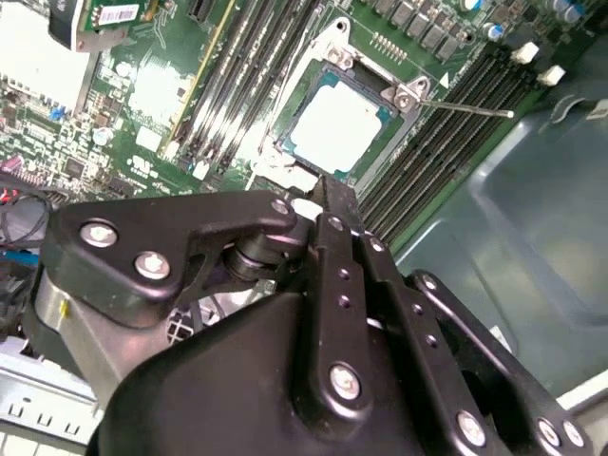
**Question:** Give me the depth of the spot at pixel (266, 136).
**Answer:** I'd estimate 23.0cm.

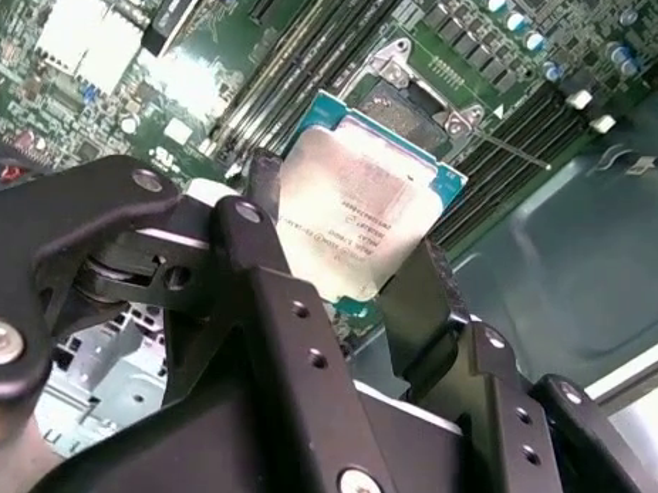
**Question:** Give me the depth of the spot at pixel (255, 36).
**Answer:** I'd estimate 29.7cm.

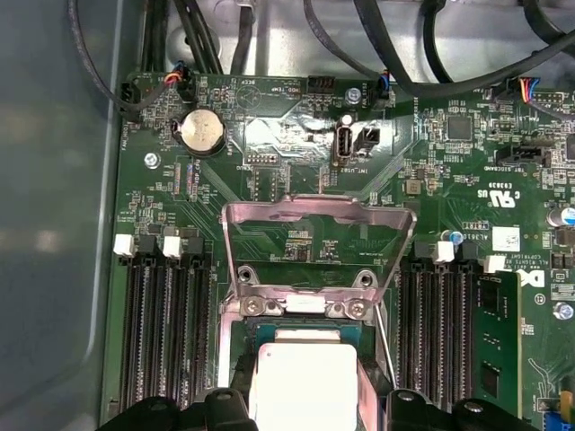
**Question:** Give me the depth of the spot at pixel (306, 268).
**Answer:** I'd estimate 16.6cm.

